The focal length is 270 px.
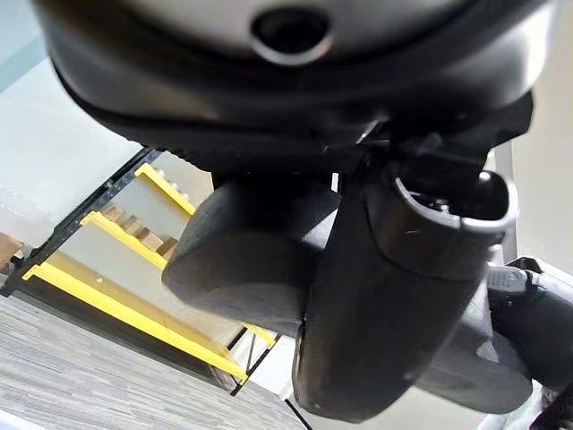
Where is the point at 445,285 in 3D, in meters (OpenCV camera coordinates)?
(0.043, 0.017, 0.079)

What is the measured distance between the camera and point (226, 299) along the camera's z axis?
17.1 centimetres

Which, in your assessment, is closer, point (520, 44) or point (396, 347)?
point (520, 44)

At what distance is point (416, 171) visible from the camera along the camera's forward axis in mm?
74

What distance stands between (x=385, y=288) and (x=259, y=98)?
0.208 ft

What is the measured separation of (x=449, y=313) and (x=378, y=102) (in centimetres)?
6.7

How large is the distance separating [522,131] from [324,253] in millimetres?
68

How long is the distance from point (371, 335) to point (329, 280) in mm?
24

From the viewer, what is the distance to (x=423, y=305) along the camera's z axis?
0.08m

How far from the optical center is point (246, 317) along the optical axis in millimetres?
182

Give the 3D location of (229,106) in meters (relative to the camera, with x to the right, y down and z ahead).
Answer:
(-0.015, -0.028, 0.062)

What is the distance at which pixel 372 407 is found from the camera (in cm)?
12.1

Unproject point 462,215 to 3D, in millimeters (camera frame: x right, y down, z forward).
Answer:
(47, -3, 77)

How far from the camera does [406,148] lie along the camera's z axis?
7.2cm

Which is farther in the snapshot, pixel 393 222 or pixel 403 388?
pixel 403 388

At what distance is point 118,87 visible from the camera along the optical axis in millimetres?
61

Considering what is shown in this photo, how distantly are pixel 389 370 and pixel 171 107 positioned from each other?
0.11 m

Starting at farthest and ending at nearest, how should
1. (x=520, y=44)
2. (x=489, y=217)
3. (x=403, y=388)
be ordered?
(x=403, y=388), (x=489, y=217), (x=520, y=44)

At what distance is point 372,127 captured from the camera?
0.07 m

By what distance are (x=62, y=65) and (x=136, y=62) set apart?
0.068ft

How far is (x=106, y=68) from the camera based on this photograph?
0.06 meters

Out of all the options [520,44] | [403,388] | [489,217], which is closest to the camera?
[520,44]
